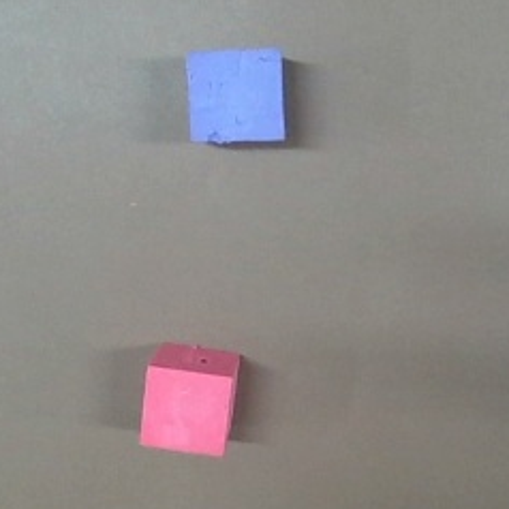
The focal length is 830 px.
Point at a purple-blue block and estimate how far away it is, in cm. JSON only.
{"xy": [234, 84], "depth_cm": 54.1}
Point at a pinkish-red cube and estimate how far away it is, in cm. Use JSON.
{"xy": [191, 379], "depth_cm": 57.4}
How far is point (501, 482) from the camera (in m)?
0.645
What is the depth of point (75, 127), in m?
0.604
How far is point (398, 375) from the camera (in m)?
0.631
